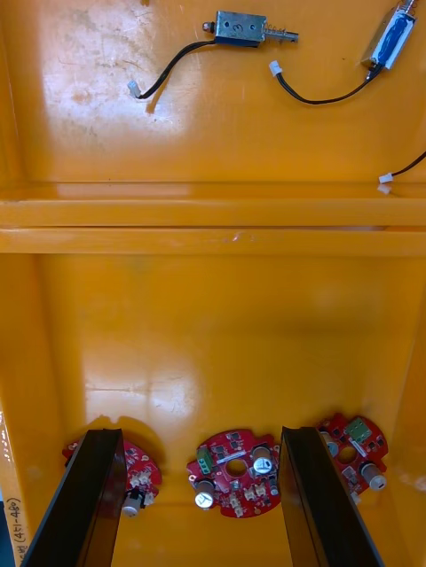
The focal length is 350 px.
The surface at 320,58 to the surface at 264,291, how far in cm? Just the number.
16.1
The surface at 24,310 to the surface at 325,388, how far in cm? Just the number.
24.8
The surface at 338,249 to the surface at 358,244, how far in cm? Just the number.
1.1
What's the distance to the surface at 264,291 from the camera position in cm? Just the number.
26.9
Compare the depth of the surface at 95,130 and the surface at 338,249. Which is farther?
surface at 95,130
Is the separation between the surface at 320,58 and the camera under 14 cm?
nope
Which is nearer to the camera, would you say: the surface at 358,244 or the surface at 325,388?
surface at 358,244
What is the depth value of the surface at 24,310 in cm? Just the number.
25.1
